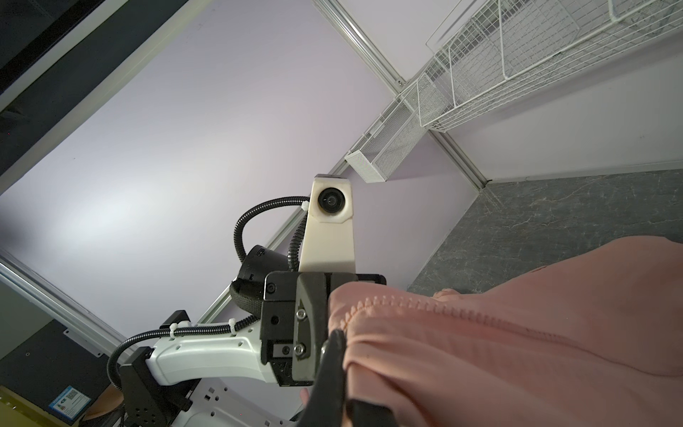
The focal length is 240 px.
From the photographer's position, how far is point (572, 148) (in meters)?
0.527

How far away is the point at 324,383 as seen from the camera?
6.7 cm

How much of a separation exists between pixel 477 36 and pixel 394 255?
0.556 m

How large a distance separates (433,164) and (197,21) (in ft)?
2.611

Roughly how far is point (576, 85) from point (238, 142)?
0.767 m

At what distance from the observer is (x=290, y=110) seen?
2.314ft

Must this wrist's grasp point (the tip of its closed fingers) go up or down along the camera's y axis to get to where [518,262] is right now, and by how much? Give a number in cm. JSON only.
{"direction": "down", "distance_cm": 5.8}

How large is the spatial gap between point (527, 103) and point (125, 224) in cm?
101.2

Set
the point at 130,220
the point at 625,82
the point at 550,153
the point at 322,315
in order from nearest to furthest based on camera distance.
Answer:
the point at 322,315
the point at 625,82
the point at 550,153
the point at 130,220

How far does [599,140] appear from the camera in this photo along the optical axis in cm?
47.6

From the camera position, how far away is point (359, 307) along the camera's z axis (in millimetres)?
103

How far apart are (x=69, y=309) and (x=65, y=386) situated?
0.224 meters

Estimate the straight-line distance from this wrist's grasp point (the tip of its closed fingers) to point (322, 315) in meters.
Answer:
0.075

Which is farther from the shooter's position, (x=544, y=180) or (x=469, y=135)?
(x=469, y=135)

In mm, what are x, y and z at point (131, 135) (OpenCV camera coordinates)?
(-555, -172, 623)

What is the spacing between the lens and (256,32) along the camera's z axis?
2.247ft

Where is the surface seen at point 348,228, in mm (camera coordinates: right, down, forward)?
(3, 18, 198)

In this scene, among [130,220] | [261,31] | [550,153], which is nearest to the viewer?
[550,153]

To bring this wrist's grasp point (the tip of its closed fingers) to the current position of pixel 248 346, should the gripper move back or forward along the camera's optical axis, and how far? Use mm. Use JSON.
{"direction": "forward", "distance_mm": 215}

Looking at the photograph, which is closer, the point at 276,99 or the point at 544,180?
the point at 544,180

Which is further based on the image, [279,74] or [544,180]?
[279,74]

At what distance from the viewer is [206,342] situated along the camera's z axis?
32.4cm

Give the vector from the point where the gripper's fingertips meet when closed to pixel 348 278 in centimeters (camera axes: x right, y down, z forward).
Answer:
(0.4, 0.2, 9.2)

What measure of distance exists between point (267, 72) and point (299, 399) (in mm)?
903

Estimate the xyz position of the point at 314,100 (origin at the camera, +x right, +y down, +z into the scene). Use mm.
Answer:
(-90, -297, 720)

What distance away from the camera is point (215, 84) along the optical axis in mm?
664

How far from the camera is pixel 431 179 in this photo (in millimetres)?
804
